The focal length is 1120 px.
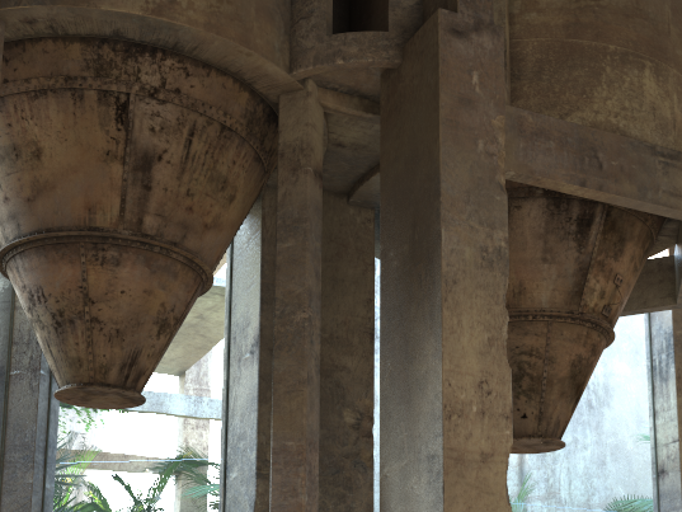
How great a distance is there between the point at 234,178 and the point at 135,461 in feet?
145

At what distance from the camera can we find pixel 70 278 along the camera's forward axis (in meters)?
10.0

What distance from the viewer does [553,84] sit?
11430 millimetres

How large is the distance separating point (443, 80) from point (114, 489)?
18852 millimetres

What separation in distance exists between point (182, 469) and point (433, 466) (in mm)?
45734

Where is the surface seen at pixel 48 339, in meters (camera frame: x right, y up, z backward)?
(-2.63, -0.76, -10.20)

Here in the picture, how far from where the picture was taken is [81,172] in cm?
993

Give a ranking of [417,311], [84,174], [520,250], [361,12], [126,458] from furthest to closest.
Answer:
1. [126,458]
2. [361,12]
3. [520,250]
4. [84,174]
5. [417,311]

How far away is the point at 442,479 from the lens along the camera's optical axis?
8.14 metres

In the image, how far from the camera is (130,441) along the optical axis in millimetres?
26241

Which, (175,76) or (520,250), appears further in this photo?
(520,250)

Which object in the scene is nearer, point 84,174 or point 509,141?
point 84,174

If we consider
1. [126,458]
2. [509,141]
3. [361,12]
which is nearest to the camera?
[509,141]

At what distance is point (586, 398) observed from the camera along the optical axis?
196 ft

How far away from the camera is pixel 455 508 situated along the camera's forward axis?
8090 mm

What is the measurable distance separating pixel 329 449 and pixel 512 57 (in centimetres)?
438

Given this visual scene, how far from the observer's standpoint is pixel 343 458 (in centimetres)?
1173

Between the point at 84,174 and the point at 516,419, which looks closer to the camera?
the point at 84,174

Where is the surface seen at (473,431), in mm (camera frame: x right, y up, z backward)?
(1004, -1320, -8376)

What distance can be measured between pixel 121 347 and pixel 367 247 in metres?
3.59

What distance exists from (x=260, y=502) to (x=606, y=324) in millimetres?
4183

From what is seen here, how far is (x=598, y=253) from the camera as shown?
11.8m

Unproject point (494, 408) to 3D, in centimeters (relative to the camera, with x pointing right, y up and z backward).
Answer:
(119, -117, -853)
